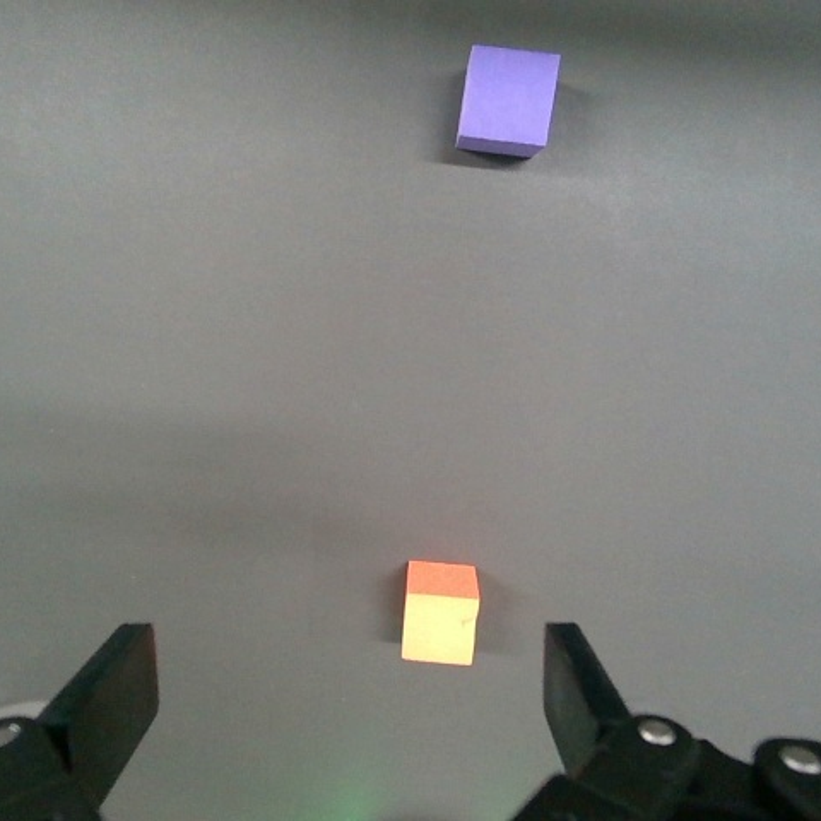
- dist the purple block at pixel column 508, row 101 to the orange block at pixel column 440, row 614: 15.7 in
